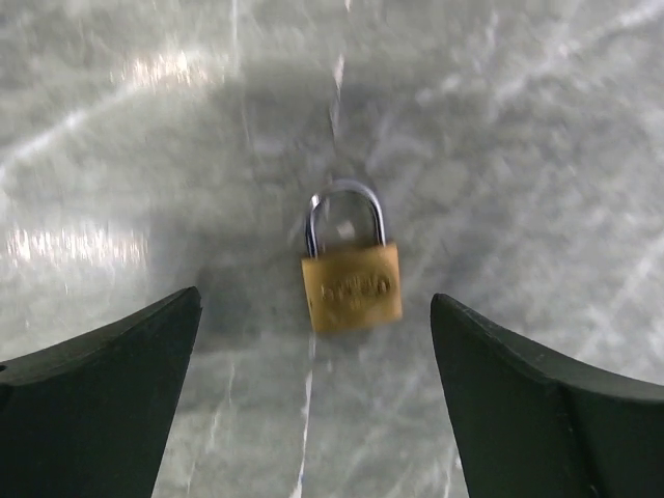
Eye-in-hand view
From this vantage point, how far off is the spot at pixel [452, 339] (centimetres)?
~12 cm
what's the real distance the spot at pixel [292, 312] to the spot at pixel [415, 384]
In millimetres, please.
~70 mm
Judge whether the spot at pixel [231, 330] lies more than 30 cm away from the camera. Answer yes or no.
no
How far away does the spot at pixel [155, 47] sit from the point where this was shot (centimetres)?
~13 cm
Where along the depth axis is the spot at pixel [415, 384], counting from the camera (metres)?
~0.19 m
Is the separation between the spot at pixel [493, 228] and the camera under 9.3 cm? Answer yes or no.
no
